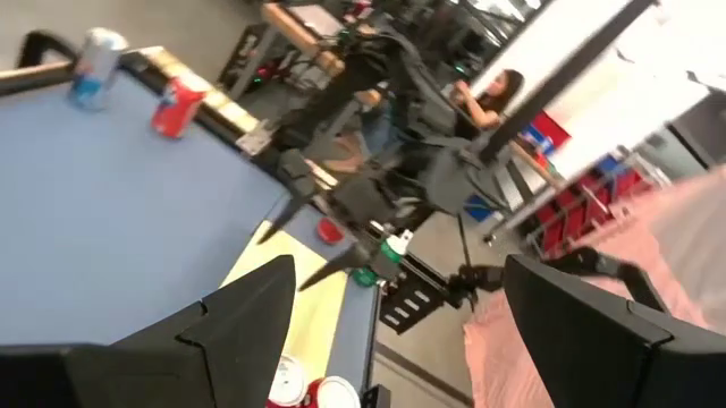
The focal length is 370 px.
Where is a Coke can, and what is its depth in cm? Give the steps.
Pixel: (331, 391)
Edge pixels: (307, 392), (356, 392)
Size in the image = 356 - 307 = 49 px
Physical size: about 5.4 cm
Depth = focal length * physical size / size in the image = 370 * 5.4 / 49 = 40.8 cm
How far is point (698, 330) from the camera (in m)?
0.06
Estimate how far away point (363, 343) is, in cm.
69.7
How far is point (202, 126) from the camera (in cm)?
84.2
